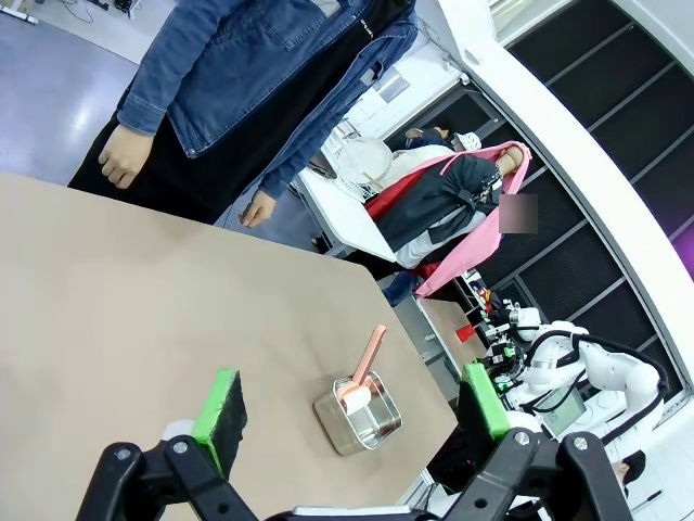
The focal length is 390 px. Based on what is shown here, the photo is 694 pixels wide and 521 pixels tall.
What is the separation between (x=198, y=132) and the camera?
623mm

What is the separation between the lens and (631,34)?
3204 mm

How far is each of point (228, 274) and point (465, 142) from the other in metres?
2.880

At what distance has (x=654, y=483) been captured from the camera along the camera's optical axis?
212.1 cm

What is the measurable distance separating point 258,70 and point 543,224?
13.711 feet

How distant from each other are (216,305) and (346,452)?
0.306 metres

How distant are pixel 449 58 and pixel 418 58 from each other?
436 millimetres

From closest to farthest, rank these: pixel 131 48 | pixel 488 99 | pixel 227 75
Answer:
1. pixel 227 75
2. pixel 131 48
3. pixel 488 99

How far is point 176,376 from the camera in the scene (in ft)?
1.410

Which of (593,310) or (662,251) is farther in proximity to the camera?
(593,310)

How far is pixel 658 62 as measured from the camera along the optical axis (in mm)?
3045

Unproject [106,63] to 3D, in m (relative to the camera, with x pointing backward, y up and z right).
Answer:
(-2.210, 1.467, -1.732)

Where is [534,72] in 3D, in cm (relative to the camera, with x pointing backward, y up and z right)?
(-389.7, 229.2, 221.7)

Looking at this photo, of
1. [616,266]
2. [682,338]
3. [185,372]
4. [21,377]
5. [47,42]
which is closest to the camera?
[21,377]

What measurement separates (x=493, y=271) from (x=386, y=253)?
306.5cm

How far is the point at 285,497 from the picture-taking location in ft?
1.442

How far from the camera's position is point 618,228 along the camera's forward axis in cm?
338.1

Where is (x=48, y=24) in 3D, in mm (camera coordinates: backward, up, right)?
(-1778, 1688, -2080)

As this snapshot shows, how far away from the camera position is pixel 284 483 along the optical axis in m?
0.455

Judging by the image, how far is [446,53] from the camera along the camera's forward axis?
459.2 cm

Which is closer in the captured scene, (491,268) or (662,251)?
(662,251)

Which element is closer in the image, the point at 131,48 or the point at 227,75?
the point at 227,75

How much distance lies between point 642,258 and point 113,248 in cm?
433.7
